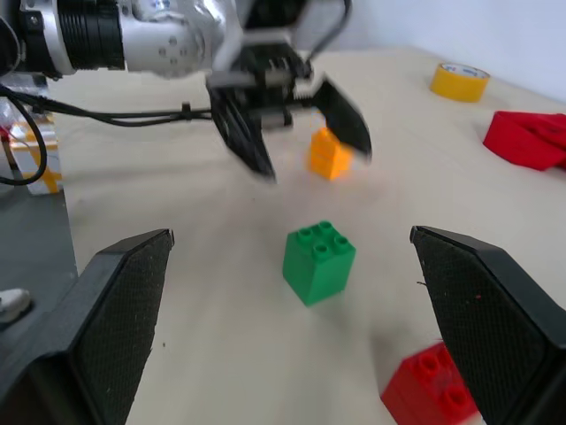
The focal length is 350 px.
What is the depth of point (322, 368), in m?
0.186
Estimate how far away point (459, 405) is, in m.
0.142
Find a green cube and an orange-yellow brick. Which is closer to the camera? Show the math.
Green cube: at (319, 254), depth ≈ 20.1 cm
Orange-yellow brick: at (329, 158), depth ≈ 32.7 cm
Compare the depths: 20.1 < 32.7
Closer to the camera: green cube
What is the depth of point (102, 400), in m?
0.061
